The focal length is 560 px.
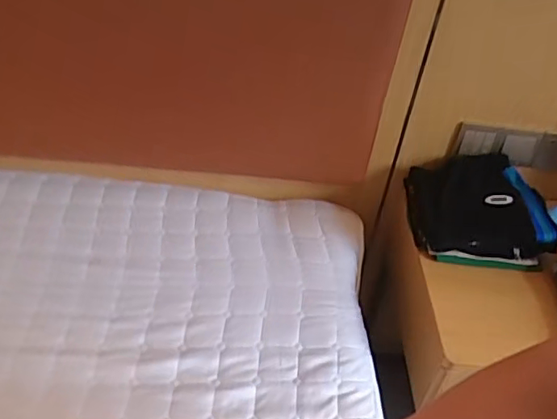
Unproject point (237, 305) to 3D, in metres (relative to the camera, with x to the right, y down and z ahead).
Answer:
(-0.076, 0.178, 1.031)

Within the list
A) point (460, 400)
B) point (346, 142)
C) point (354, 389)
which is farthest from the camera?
point (346, 142)

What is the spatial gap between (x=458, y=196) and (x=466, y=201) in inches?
0.72

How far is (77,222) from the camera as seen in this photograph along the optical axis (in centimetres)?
114.8

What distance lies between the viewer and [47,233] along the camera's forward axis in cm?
111.1

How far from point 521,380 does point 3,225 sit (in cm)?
100.5

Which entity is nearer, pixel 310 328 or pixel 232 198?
pixel 310 328

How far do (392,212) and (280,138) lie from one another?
319 mm

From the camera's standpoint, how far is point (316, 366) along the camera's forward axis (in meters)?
0.95

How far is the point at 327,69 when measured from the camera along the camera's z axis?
41.21 inches

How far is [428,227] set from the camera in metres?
1.08

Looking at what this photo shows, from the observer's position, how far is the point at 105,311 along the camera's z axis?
3.266ft

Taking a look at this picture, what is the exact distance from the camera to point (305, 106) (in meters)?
1.11

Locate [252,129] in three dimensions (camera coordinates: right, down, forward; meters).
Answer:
(-0.055, -0.168, 1.159)

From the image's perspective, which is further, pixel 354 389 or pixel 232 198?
pixel 232 198

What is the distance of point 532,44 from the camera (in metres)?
1.12

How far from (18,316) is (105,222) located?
26.2 centimetres

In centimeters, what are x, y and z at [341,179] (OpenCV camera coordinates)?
(13.6, -6.6, 121.7)

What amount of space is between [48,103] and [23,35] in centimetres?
15.2

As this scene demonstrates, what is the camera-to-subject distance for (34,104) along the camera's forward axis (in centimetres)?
109.8

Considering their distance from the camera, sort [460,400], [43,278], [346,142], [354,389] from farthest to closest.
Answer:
[346,142], [43,278], [354,389], [460,400]

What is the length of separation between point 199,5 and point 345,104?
35.8 centimetres

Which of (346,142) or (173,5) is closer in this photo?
(173,5)
